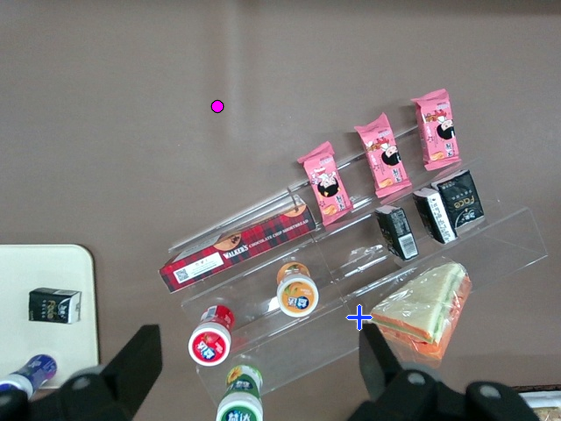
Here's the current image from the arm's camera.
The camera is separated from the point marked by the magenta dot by 57.8 centimetres.
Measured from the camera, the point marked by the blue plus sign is 61.7 centimetres away.
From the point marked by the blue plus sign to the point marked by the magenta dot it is 45.3 centimetres.
